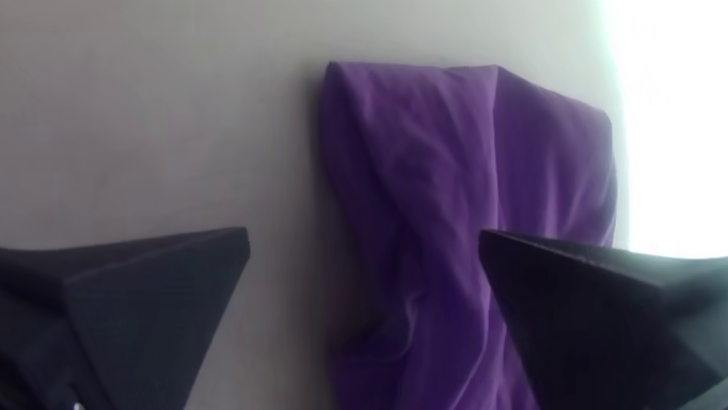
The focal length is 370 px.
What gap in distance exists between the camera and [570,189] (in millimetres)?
199

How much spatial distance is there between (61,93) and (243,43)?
8.0cm

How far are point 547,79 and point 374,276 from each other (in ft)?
0.74

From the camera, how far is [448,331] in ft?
0.51

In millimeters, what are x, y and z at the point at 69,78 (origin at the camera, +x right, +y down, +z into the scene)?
(-112, -42, 99)

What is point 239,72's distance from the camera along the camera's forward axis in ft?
0.45

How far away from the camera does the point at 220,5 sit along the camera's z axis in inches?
5.04

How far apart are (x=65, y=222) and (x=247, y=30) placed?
109 mm

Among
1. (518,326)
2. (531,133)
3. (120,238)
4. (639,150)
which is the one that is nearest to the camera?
(518,326)

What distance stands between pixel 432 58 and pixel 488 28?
0.07 metres

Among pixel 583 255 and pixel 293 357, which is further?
pixel 293 357

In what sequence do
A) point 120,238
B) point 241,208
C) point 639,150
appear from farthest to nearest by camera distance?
point 639,150, point 241,208, point 120,238

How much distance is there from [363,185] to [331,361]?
91 millimetres

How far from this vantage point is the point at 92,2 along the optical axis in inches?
3.84

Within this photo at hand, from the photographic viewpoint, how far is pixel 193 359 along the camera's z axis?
0.08 m

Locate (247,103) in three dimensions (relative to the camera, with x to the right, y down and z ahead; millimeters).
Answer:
(-48, -41, 141)

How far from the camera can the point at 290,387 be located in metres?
0.16

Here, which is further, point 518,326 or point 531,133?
point 531,133

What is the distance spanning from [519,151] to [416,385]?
0.443 ft

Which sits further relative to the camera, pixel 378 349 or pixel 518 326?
pixel 378 349

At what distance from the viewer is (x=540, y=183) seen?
19.3 cm

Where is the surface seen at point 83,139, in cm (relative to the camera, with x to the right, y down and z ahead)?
(-10.5, -1.9, 10.6)

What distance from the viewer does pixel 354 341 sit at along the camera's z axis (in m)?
0.18
